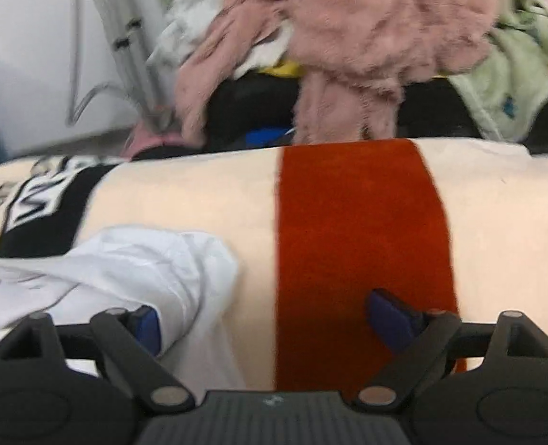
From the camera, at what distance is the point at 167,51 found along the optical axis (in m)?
0.74

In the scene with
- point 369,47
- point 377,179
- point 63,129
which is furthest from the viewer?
point 63,129

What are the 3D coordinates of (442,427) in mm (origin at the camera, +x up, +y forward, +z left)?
(-34, 47, -28)

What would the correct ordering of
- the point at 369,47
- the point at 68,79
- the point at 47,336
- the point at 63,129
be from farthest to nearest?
the point at 63,129 → the point at 68,79 → the point at 369,47 → the point at 47,336

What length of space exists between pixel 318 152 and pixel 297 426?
178 millimetres

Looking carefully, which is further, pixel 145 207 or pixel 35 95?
pixel 35 95

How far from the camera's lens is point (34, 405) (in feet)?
0.15

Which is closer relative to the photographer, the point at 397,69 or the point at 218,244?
the point at 218,244

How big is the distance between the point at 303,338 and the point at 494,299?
3.78 inches

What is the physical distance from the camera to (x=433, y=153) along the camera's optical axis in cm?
19.8

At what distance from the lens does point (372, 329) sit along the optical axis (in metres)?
0.14

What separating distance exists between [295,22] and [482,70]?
432 millimetres

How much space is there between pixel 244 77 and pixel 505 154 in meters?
0.59

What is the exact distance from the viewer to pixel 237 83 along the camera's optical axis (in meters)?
0.68

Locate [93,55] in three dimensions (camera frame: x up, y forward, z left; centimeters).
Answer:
(60.3, 106.3, 65.9)

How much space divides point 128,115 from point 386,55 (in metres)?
1.06

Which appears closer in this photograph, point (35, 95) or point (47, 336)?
point (47, 336)

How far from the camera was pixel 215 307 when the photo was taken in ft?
0.49

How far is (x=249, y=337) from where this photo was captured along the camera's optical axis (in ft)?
0.49

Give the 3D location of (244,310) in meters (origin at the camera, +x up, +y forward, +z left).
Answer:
(-0.039, 0.155, 0.013)

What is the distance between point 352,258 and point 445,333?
0.283 feet

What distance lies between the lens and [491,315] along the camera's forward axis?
0.14 metres

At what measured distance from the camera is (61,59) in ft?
3.61
